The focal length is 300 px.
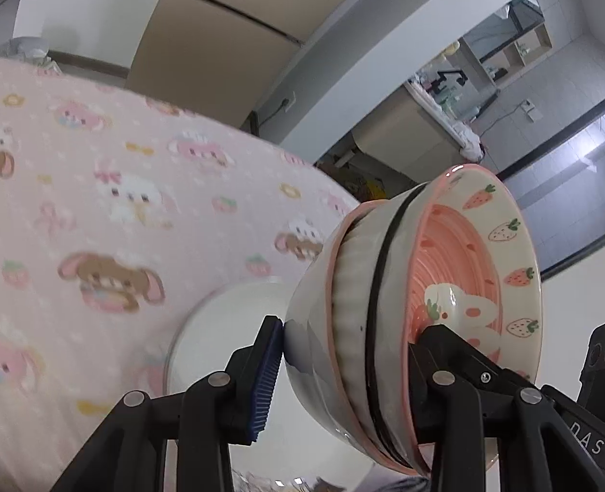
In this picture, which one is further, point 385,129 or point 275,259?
point 385,129

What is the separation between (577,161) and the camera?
6.649ft

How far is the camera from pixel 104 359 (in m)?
0.179

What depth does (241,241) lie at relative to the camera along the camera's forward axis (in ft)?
1.059

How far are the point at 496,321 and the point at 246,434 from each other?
13.4 centimetres

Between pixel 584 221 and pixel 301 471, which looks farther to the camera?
pixel 584 221

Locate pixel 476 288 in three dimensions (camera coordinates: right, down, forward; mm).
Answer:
(92, 23, 138)

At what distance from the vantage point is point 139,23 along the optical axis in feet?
3.208

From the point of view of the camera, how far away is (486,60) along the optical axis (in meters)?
1.322

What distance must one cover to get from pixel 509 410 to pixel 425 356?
3.3 cm

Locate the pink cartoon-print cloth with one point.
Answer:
(66,209)

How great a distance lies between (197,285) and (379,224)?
0.220 metres

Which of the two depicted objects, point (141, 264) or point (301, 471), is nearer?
point (301, 471)

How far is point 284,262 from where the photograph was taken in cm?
34.6

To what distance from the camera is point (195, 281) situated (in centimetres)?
26.4

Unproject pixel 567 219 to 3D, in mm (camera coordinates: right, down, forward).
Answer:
(2867, -289, 2266)

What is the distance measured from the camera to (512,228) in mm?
118

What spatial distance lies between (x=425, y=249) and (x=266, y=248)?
227mm
